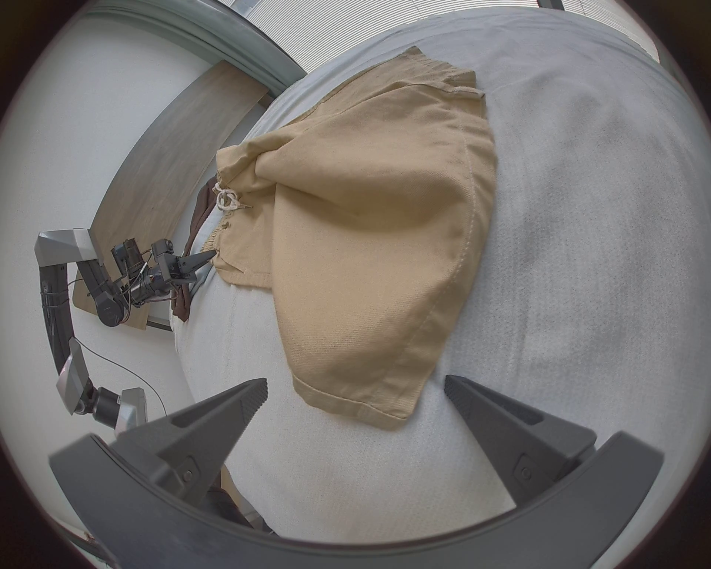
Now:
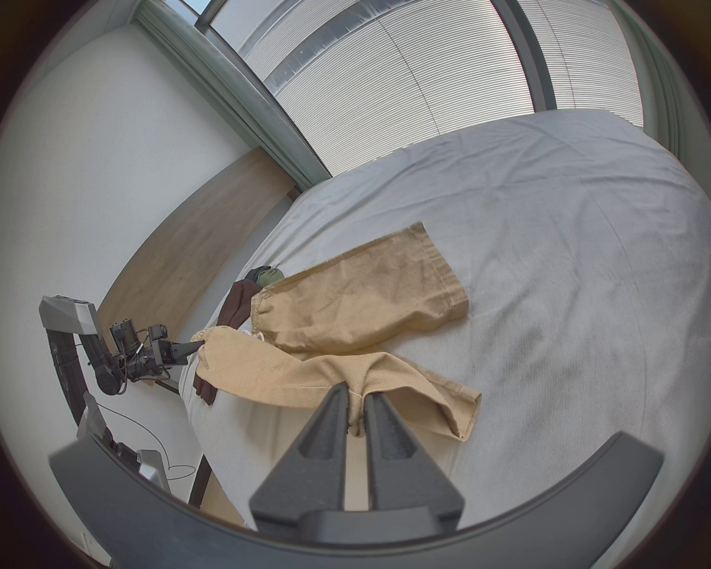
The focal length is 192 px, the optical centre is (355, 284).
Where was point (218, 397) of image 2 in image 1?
[192, 309]
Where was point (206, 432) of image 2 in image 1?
[184, 353]
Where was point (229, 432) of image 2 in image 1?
[197, 342]
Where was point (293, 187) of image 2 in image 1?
[266, 94]
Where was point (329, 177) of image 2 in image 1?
[305, 74]
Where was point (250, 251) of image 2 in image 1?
hidden
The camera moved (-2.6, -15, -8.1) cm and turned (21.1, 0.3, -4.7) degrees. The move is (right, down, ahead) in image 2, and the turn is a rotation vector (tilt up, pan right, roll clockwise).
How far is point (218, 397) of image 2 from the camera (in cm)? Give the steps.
Match in image 1: (192, 309)
Lens distortion: too large to triangulate
Depth ≈ 41.0 cm
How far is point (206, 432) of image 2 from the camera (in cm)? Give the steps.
Match in image 1: (184, 353)
Lens distortion: too large to triangulate
Depth ≈ 35.0 cm
